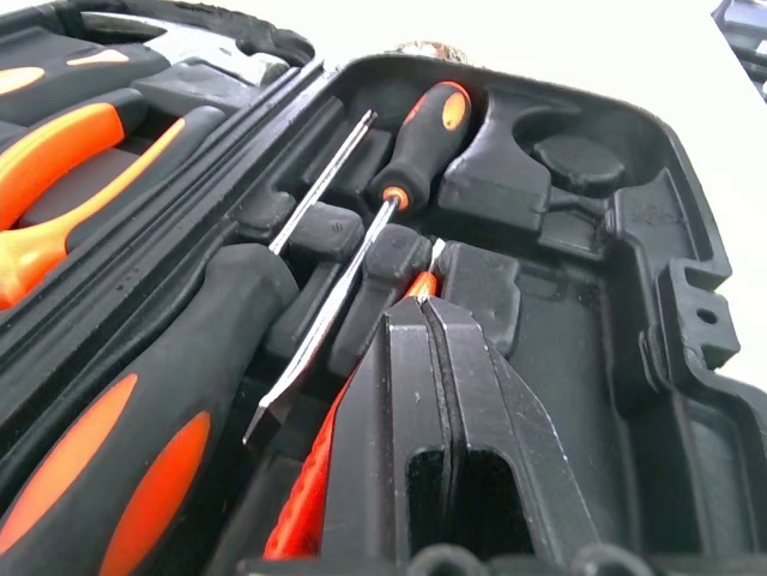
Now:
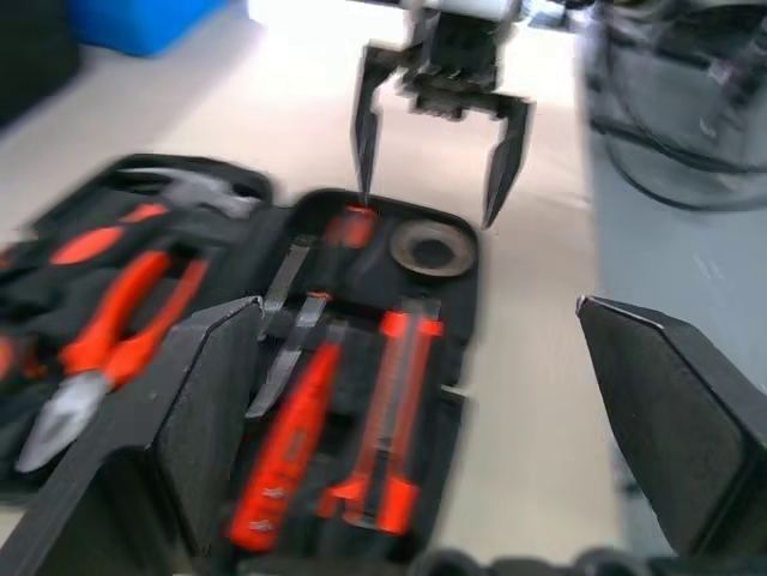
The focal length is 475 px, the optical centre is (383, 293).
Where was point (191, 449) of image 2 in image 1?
on the gripper
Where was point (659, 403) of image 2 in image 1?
on the gripper
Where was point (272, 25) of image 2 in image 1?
out of view
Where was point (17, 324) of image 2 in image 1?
out of view
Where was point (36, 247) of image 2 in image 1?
out of view
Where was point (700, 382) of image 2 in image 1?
on the gripper
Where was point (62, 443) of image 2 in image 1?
out of view
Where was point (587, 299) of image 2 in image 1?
on the gripper
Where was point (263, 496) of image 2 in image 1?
out of view
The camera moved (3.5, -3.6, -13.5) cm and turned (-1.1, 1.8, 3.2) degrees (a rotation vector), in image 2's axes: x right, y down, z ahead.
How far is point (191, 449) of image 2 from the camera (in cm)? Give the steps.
In image 1: it moves with the camera, so can't triangulate
Depth ~ 6.7 cm
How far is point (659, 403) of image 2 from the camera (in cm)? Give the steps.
In image 1: it moves with the camera, so can't triangulate
Depth ~ 7.5 cm
